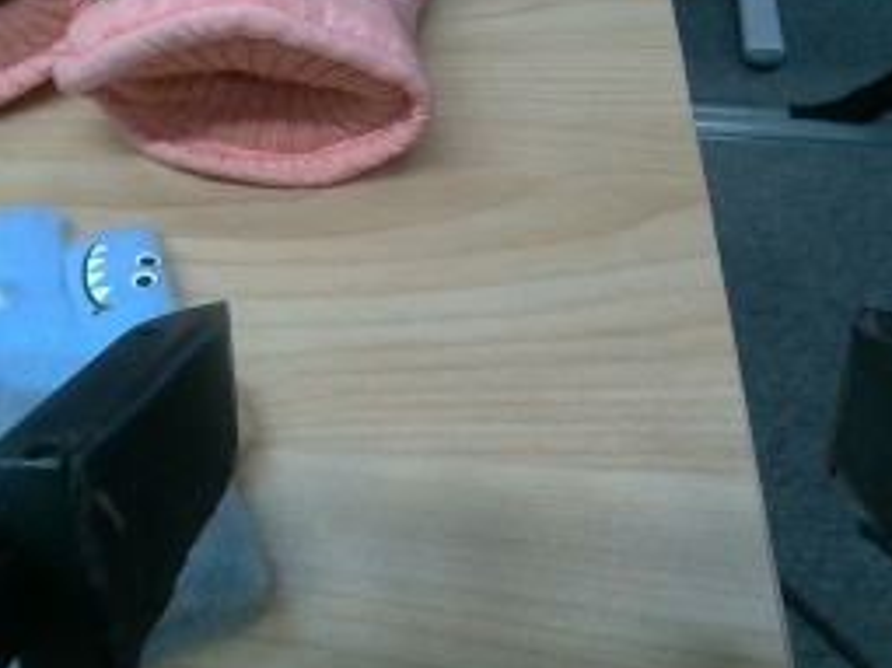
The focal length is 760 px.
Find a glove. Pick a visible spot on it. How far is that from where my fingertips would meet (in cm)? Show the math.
Where the fingertips would meet: at (517, 358), depth ≈ 11.2 cm
Glove: at (250, 64), depth ≈ 17.7 cm
Forward = object depth - fingertip depth = 17.7 - 11.2 = 6.5 cm
Right of the fingertips ≈ -5.7 cm
Down from the fingertips ≈ -6.5 cm
Total distance = √(forward² + right² + down²) = √(6.5² + (-5.7)² + (-6.5)²) = 10.8 cm
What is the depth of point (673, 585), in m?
0.120
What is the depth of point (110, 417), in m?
0.068
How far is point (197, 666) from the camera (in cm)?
11.6
